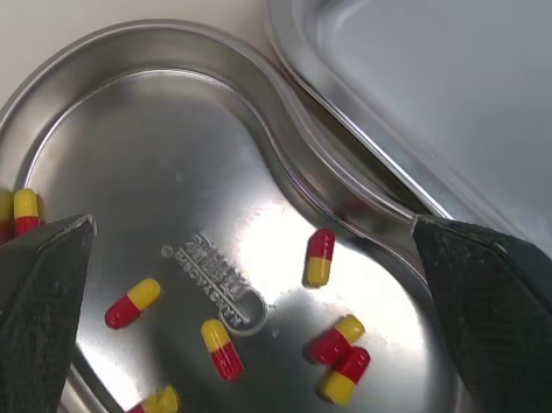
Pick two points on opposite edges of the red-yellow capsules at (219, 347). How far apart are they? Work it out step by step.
True span ~ 2.0 cm
Endpoints: (207, 320), (234, 378)
Span in the image = sqrt((234 - 207)**2 + (378 - 320)**2) = 64 px
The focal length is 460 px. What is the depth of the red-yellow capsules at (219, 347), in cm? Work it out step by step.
Distance = focal length * true span / span in the image = 460 * 2.0 / 64 = 14.4 cm
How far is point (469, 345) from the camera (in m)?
0.080
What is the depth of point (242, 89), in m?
0.175
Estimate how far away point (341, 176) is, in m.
0.151
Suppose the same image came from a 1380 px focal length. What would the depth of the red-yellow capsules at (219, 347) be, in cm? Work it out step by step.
Distance = focal length * true span / span in the image = 1380 * 2.0 / 64 = 43.1 cm
